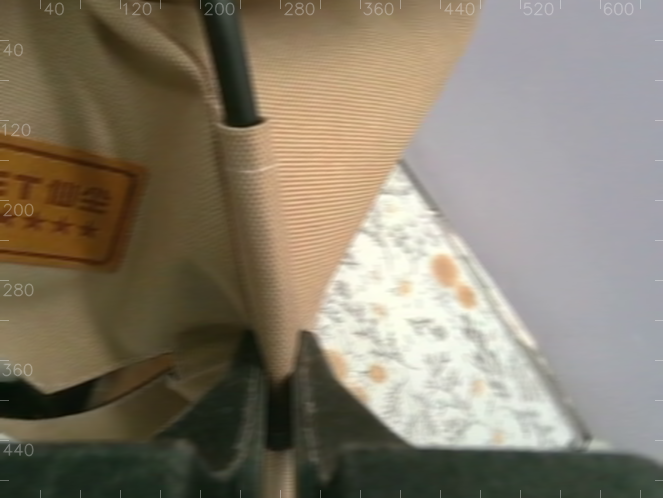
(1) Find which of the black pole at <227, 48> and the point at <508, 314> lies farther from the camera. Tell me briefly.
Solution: The point at <508, 314> is farther.
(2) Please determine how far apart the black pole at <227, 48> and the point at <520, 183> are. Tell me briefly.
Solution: Close to 23.0 inches.
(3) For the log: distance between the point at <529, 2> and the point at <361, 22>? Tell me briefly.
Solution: Estimated: 19.2 inches.
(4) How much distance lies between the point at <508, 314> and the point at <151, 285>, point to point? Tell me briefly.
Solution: Straight line: 24.9 inches.
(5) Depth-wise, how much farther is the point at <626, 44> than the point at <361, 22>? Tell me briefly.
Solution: The point at <626, 44> sits 15.2 inches further back.
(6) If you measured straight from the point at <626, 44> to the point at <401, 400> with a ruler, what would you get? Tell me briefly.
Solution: Roughly 15.1 inches in a straight line.
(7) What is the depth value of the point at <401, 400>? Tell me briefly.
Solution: Somewhere near 23.0 inches.
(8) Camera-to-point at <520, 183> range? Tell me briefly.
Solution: 25.0 inches from the camera.
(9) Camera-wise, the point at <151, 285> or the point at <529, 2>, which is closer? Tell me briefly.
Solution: That's the point at <151, 285>.
